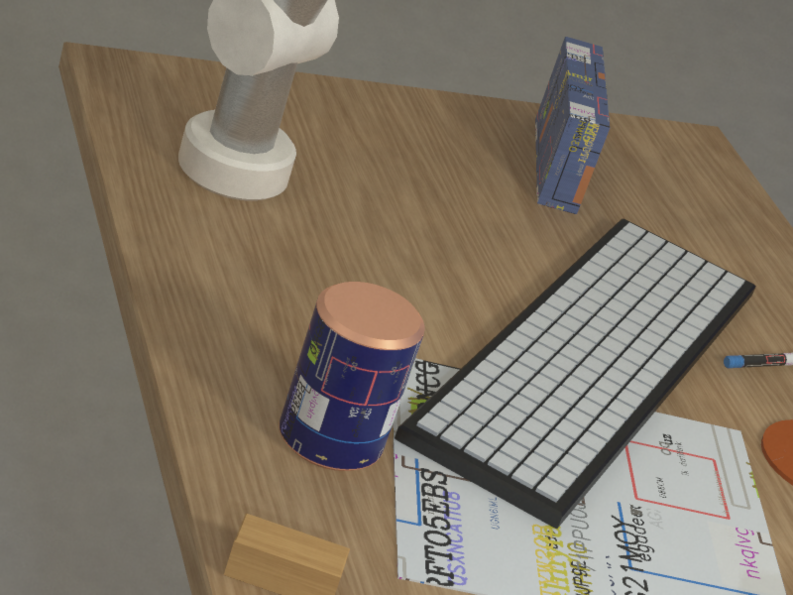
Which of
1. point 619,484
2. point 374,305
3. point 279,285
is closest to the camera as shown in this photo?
point 374,305

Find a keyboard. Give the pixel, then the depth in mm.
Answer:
(578, 372), 1509 mm

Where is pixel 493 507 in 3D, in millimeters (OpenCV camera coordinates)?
(66, 142, 1368)

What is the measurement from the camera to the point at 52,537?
226.3cm

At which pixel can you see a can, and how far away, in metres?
(351, 376), 1.310 metres

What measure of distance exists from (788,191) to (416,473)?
2311 millimetres

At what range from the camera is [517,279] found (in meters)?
1.638

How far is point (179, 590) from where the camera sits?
88.57 inches

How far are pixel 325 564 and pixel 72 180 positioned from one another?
177.5cm

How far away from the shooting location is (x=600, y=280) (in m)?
1.636

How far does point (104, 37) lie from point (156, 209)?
5.943 feet

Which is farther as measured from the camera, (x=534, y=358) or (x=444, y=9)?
(x=444, y=9)

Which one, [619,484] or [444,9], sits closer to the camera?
[619,484]

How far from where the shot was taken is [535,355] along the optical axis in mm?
1514

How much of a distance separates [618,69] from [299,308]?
2383mm

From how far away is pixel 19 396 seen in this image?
2.461m

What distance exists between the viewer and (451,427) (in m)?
1.402

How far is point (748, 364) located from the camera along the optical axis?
5.303ft

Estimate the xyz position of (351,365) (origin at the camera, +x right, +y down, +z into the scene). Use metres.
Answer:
(-0.029, 0.044, 1.305)
